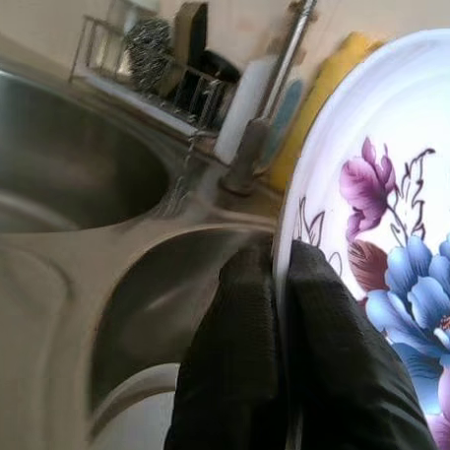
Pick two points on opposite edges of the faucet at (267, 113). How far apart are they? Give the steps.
Real size ≈ 17.2 cm
Edge pixels: (233, 192), (309, 21)
Size in the image = √((309 - 233)² + (192 - 21)²) = 187 px
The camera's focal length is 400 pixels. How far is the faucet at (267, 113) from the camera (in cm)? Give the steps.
Depth = focal length · real size / size in the image = 400 · 17.2 / 187 = 36.8 cm
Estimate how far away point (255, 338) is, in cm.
6.3
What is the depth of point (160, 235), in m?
0.262
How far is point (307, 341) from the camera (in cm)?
6.5
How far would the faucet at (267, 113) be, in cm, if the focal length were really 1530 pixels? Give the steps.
Depth = focal length · real size / size in the image = 1530 · 17.2 / 187 = 140.7 cm
